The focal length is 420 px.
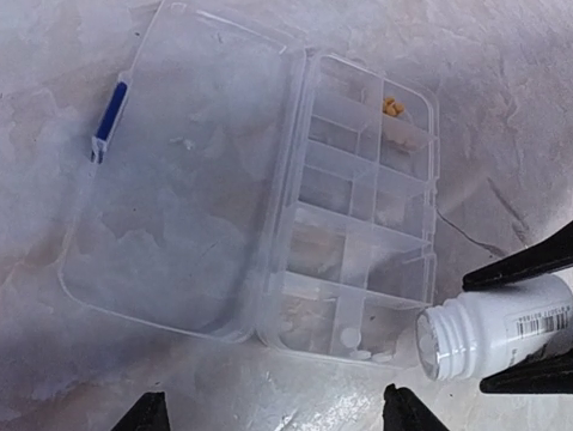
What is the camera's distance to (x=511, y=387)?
12.2cm

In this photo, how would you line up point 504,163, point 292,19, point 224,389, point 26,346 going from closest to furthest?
point 26,346, point 224,389, point 292,19, point 504,163

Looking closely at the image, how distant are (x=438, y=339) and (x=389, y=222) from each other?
0.07 metres

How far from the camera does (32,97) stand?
0.460ft

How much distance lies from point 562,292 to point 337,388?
9.1 cm

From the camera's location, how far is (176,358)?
13.6 cm

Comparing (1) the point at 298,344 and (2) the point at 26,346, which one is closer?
(2) the point at 26,346

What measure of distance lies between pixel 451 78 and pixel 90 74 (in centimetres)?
19.5

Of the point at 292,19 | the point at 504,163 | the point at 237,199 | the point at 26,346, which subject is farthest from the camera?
the point at 504,163

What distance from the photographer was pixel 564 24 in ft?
1.10

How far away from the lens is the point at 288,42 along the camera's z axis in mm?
191

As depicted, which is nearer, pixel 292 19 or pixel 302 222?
pixel 302 222

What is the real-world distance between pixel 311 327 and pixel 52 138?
12.2 cm

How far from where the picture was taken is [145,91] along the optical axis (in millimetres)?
158

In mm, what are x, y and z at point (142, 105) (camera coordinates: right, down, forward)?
(-56, -43, 156)

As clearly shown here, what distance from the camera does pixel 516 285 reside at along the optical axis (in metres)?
0.13

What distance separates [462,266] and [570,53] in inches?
11.21

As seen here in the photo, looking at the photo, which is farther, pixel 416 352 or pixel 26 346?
pixel 416 352

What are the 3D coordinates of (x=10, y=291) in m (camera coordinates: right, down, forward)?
(-0.093, 0.027, 0.121)

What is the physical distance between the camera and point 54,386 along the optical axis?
0.388 feet

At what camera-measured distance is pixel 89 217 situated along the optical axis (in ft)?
0.45

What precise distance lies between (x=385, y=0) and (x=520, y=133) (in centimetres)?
12.0

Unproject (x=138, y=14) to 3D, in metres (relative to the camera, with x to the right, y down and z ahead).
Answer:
(-0.066, -0.089, 0.166)
